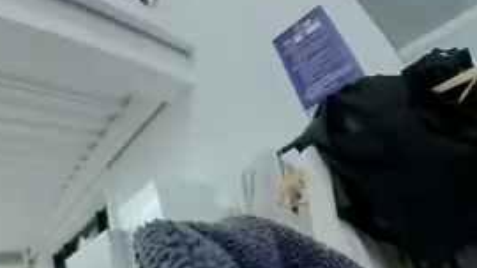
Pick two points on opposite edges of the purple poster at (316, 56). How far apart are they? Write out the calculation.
True span ~ 28.3 cm
Edges: (288, 75), (341, 40)
Span in pixels = sqrt((341 - 288)**2 + (75 - 40)**2) = 64 px
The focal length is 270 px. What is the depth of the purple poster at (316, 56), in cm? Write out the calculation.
Distance from the camera = focal length * true span / span in pixels = 270 * 28.3 / 64 = 119.4 cm
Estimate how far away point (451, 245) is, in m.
0.425
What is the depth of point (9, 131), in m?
1.807
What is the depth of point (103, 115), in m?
2.074
